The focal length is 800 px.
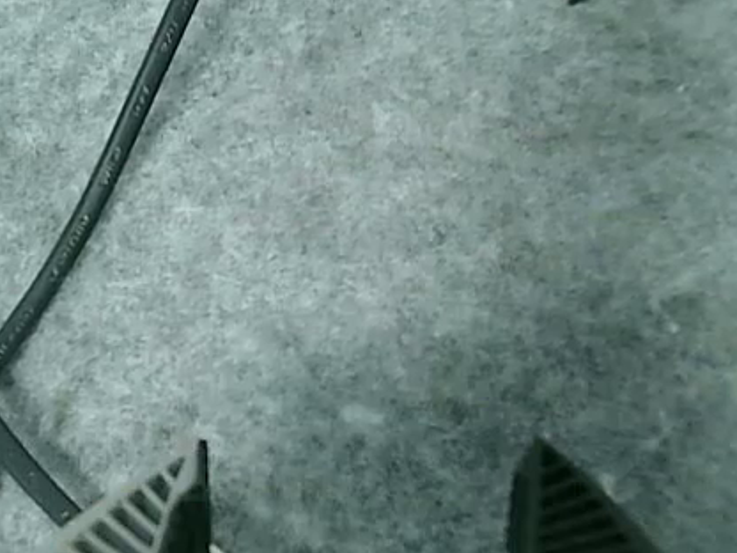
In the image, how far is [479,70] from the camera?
0.173 metres

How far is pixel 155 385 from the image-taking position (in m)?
0.161

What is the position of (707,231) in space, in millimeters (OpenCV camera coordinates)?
(63, -8, 159)

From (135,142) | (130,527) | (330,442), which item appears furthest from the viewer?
(135,142)

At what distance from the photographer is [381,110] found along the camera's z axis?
17.3cm

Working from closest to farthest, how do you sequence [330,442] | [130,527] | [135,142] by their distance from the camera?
1. [130,527]
2. [330,442]
3. [135,142]

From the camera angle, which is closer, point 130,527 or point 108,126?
point 130,527

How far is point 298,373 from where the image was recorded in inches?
6.27

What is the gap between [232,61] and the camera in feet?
0.588

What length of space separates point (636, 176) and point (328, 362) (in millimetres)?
70

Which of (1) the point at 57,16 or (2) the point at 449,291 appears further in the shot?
(1) the point at 57,16

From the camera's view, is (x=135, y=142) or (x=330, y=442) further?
(x=135, y=142)

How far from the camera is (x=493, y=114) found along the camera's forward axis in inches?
6.70

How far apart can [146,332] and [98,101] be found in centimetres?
5.6

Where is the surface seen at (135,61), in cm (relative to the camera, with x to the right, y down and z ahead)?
(-5.3, -4.9, 18.2)

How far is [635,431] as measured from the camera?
15.1 centimetres

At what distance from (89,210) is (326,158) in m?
0.052

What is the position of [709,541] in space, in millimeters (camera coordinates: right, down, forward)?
(59, 46, 144)

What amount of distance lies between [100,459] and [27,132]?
7.7 centimetres

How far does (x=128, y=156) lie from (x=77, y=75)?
28mm

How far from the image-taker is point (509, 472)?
151 mm

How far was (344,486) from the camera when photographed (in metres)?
0.153

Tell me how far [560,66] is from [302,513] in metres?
0.104
